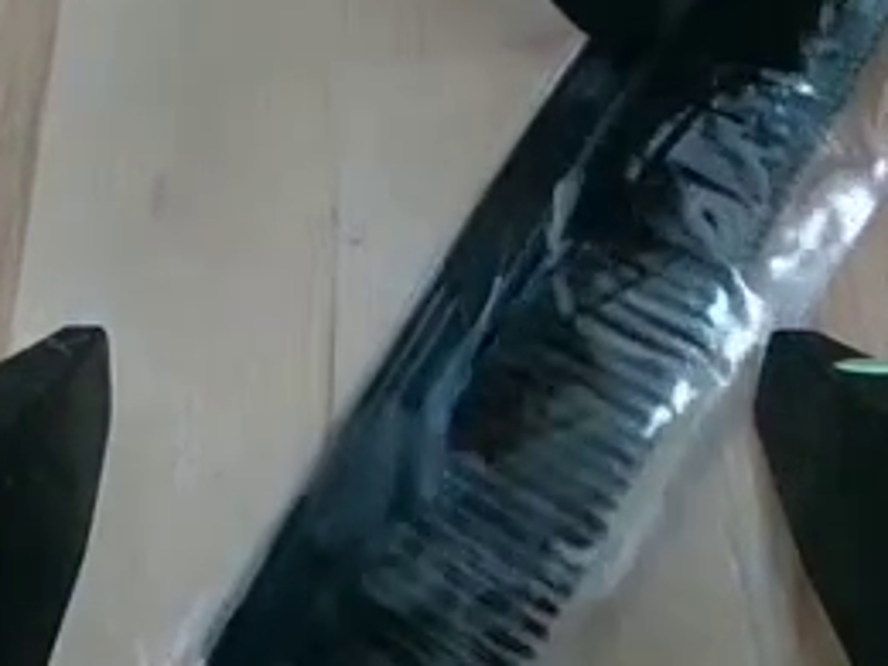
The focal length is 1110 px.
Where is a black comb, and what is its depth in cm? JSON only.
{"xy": [589, 312], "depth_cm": 12.0}
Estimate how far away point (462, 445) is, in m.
0.118
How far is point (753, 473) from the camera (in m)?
0.109
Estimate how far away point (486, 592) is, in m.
0.111
